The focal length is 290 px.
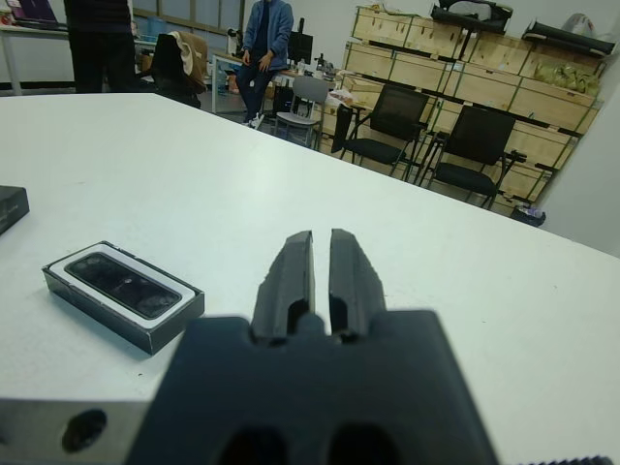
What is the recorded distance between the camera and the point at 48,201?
31.0cm

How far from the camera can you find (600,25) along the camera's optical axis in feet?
7.260

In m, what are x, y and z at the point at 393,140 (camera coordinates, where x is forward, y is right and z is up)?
(2.797, 0.720, 1.048)

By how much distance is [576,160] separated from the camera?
7.336ft

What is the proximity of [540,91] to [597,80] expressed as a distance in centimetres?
42.0

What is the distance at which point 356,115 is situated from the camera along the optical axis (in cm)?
266.5

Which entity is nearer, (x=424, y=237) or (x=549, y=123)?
(x=424, y=237)

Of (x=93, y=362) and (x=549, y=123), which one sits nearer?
(x=93, y=362)

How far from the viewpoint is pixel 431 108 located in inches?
105.98

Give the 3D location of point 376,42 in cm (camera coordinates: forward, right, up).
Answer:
(298.2, 58.9, 215.1)

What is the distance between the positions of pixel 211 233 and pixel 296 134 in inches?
121.40

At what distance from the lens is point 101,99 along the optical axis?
2.220ft

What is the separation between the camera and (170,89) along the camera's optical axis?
235.5 centimetres

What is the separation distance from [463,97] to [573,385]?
2935 millimetres

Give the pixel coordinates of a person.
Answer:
(263, 44)

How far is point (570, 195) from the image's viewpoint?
223.5 cm

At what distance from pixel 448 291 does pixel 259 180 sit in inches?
13.14

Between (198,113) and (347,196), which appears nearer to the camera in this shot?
(347,196)
